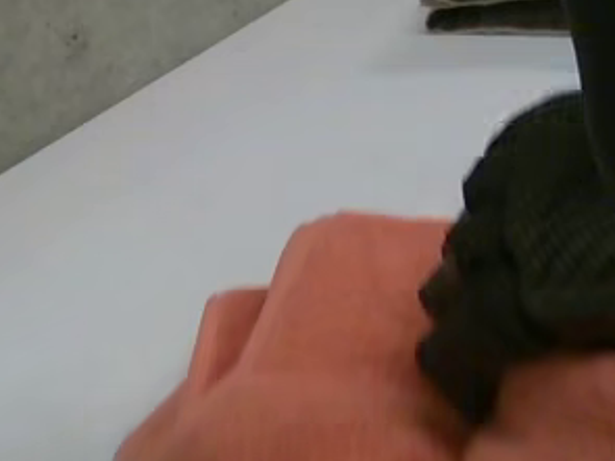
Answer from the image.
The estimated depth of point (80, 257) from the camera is 53.1 cm.
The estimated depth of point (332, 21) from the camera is 78.8 cm.
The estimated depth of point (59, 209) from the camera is 60.3 cm.
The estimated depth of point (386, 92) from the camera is 60.9 cm.
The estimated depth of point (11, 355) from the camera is 45.7 cm.
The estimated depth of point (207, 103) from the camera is 70.5 cm.
